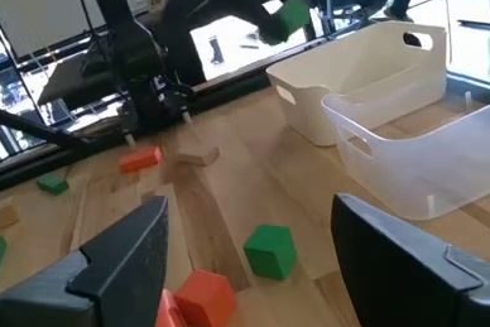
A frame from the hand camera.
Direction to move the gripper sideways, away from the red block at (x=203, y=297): right.
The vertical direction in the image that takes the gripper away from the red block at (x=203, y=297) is up.
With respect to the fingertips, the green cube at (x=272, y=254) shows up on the right side of the frame.
